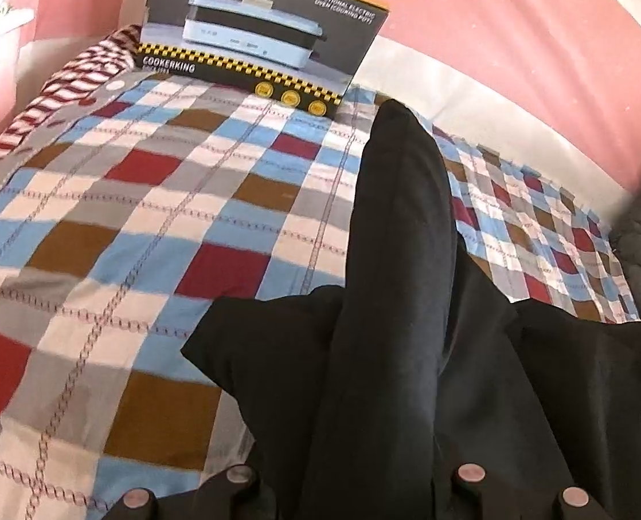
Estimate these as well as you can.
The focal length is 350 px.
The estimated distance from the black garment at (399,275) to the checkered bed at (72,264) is 11.4 in.
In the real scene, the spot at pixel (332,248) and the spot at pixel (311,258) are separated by 1.4 in, point to point.
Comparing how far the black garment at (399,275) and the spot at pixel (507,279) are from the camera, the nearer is the black garment at (399,275).
